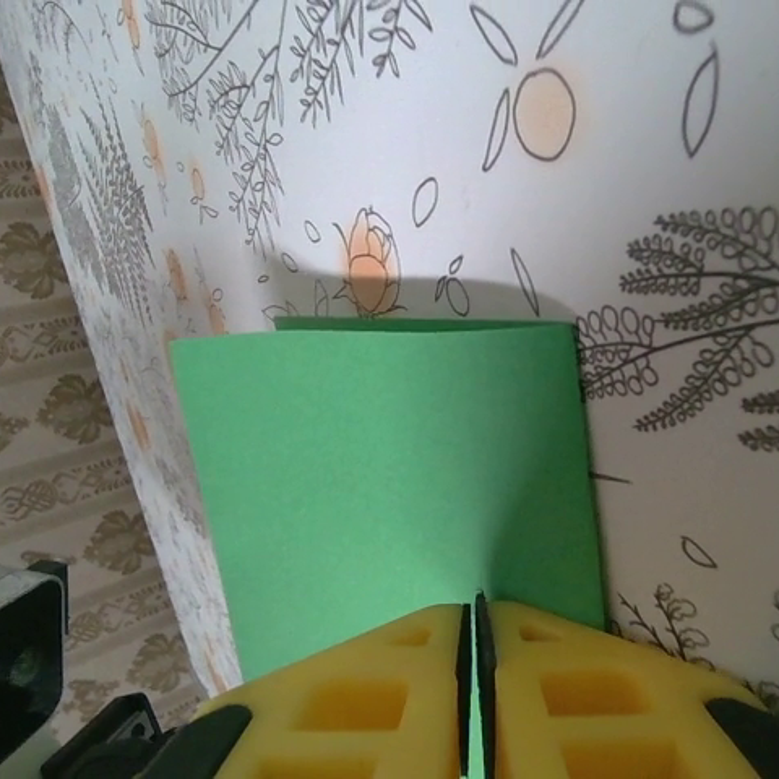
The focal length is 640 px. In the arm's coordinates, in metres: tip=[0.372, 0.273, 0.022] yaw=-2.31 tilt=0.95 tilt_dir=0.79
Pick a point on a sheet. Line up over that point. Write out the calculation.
Sheet: pixel (382, 473)
Going straight down, the gripper lands at: (519, 606)
Offset right in the picture ≈ -0.020 m
Offset up in the picture ≈ 0.018 m
Picture right, in the arm's axes = (cos(yaw), sin(yaw)) = (cos(-2.31), sin(-2.31)) = (-0.674, -0.739)
Picture up, in the arm's axes = (-sin(yaw), cos(yaw)) = (0.739, -0.674)
Move = offset right × picture right + offset up × picture up = -0.020 × (-0.674, -0.739) + 0.018 × (0.739, -0.674) = (0.027, 0.003) m
Target = tip + move = (0.372, 0.273) + (0.027, 0.003) = (0.399, 0.276) m
Length of the move = √(0.027² + 0.003²) = 0.027 m
Lined up already (within 0.02 m)? 0.027 ≥ 0.02, so no
